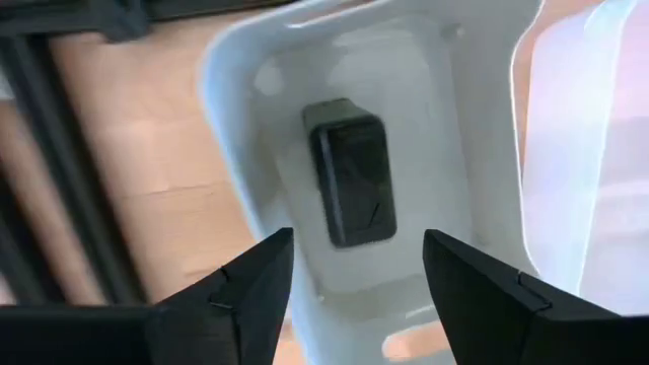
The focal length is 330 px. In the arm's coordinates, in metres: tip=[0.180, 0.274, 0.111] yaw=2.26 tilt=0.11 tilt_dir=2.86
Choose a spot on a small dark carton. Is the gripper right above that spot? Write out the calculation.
Small dark carton: at (350, 184)
Where the gripper would land: (344, 208)
Offset right in the picture ≈ 0.003 m
Offset up in the picture ≈ 0.011 m
Picture right, in the arm's axes = (cos(yaw), sin(yaw)) = (cos(2.26), sin(2.26)) = (-0.636, 0.772)
Picture up, in the arm's axes = (-sin(yaw), cos(yaw)) = (-0.772, -0.636)
Move = offset right × picture right + offset up × picture up = 0.003 × (-0.636, 0.772) + 0.011 × (-0.772, -0.636) = (-0.010, -0.005) m
Target = tip + move = (0.180, 0.274) + (-0.010, -0.005) = (0.170, 0.269) m
Distance to move = √((-0.010)² + (-0.005)²) = 0.011 m
Lined up (within 0.02 m)? 0.011 < 0.02, so yes
